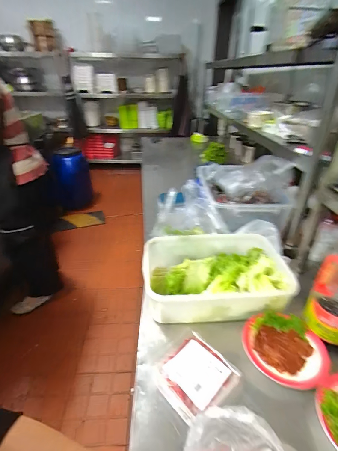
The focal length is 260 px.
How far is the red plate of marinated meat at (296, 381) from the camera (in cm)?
55.9
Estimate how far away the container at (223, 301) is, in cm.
69.6
